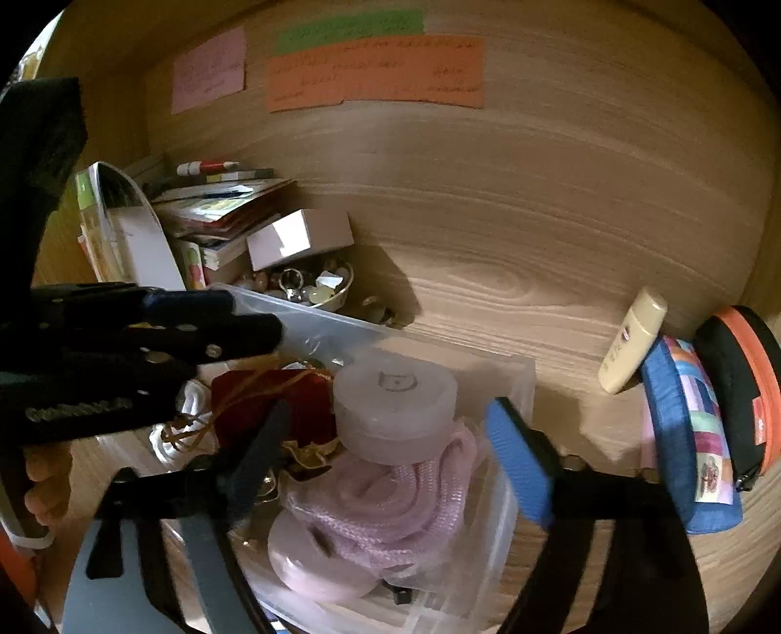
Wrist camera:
If the frosted round lidded jar were pushed directly away from the cream squeeze bottle at (632, 341), would it move to the left or right in the image?
Answer: Left.
In a horizontally flipped copy of this photo, which side of the cream squeeze bottle at (632, 341) would the frosted round lidded jar be on: left or right?
Answer: Right.
